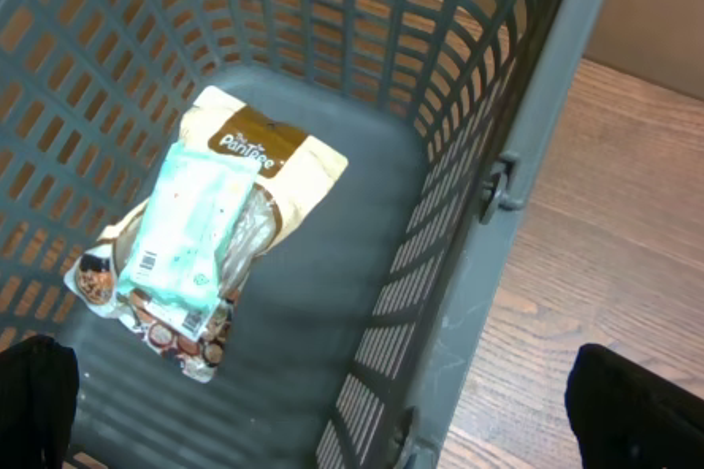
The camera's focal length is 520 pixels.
Q: If the camera were level and pointing due south, would the pale blue packet at pixel x=206, y=178 be toward the west or east?
A: east
Q: If the pale blue packet at pixel x=206, y=178 were shoved to the left across the picture, would it head toward the middle or the edge?
A: the edge
